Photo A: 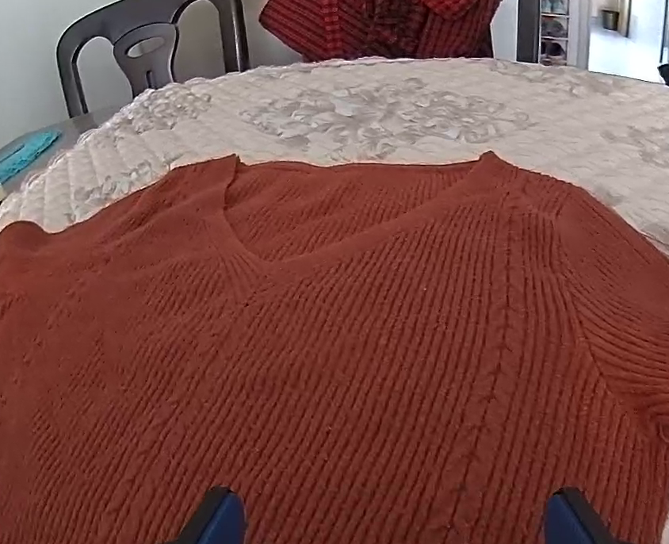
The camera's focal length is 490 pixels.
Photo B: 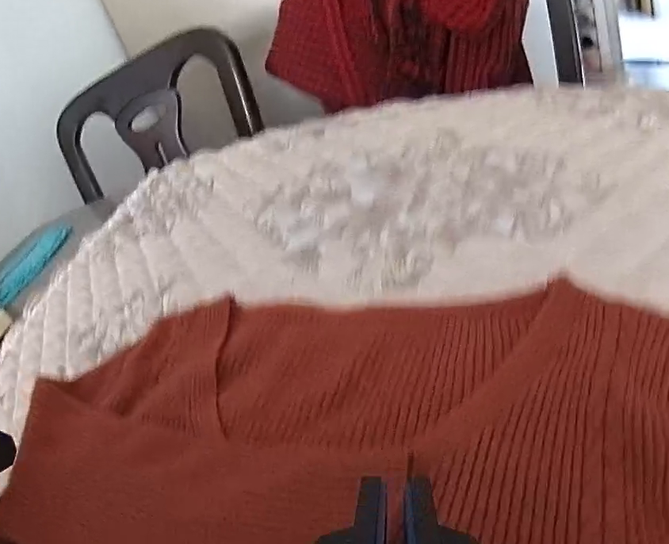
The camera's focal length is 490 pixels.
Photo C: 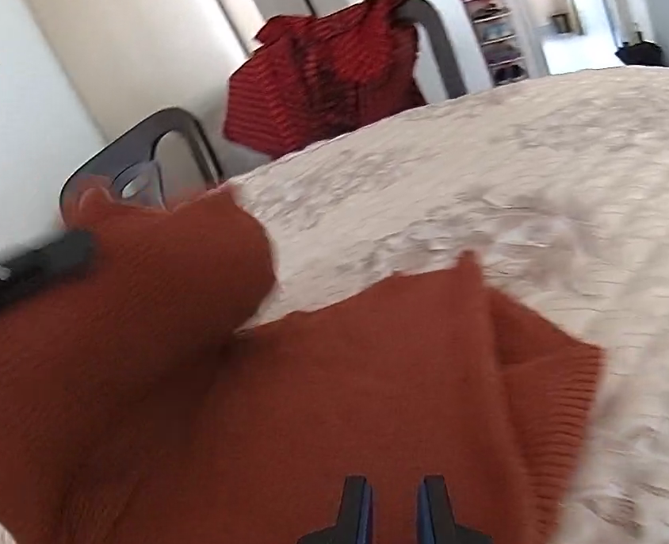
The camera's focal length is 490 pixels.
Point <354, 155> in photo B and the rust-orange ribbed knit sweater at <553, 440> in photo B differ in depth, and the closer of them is the rust-orange ribbed knit sweater at <553, 440> in photo B.
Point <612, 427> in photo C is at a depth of six inches.
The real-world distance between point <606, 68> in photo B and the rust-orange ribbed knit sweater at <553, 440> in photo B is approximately one hundred fourteen inches.
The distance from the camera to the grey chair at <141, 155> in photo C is thirty-six inches.
